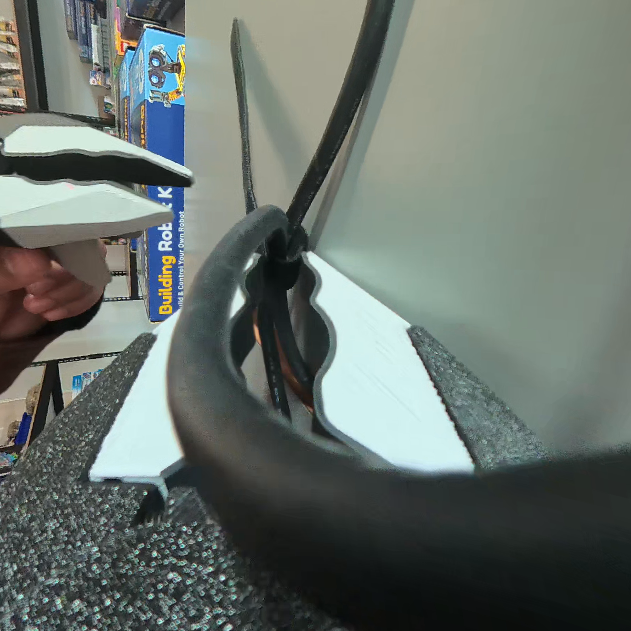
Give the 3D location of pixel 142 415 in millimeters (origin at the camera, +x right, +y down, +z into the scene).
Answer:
(-35, 19, 71)

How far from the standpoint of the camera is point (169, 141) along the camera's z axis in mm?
385

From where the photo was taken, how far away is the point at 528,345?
82 millimetres

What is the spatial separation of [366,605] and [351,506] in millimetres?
10

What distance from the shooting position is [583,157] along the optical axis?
70 millimetres

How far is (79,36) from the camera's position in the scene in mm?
2171

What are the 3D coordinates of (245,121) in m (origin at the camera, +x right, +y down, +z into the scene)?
(-0.042, -0.114, 0.206)

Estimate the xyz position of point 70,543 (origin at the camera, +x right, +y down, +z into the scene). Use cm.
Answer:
(-3.6, 3.3, 5.2)

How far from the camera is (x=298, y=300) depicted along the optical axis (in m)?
0.16

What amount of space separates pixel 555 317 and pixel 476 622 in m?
0.06

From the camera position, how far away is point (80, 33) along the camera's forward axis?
2.17m

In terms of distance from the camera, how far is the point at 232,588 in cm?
4.7

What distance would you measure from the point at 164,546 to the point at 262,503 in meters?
0.01

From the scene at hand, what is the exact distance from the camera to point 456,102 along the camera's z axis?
0.09 m

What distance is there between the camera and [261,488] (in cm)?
5.1

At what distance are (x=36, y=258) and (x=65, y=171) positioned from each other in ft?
0.14

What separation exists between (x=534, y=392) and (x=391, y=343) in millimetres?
30

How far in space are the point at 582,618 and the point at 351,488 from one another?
2.6 cm
